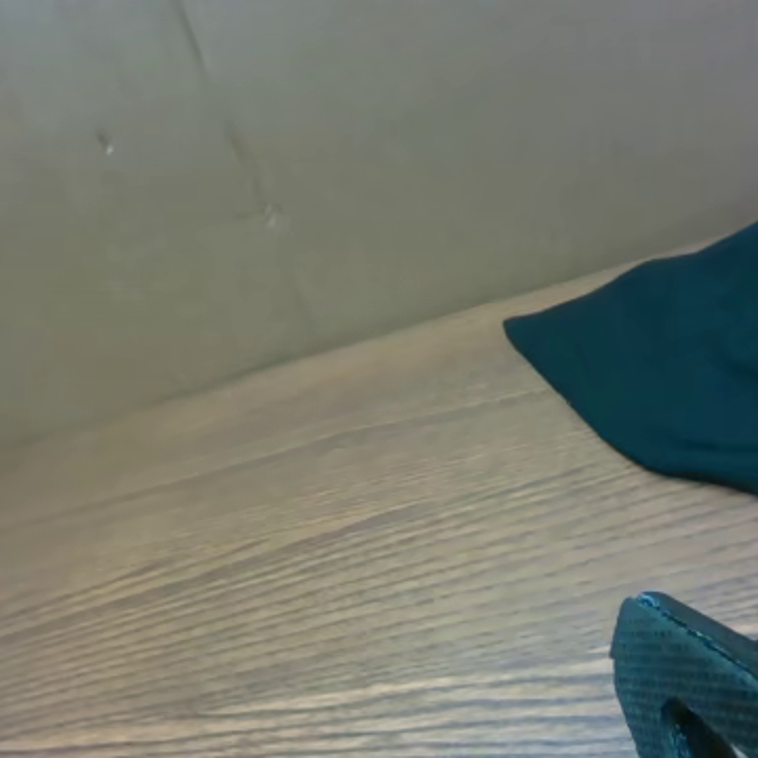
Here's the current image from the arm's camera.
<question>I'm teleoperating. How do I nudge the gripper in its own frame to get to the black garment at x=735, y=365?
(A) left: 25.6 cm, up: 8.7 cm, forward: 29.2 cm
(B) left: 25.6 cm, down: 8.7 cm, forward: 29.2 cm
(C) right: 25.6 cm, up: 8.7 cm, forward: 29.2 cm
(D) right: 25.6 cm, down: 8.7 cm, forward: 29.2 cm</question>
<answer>(D)</answer>
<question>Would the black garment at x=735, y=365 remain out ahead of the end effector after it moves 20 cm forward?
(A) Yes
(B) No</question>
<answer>(A)</answer>
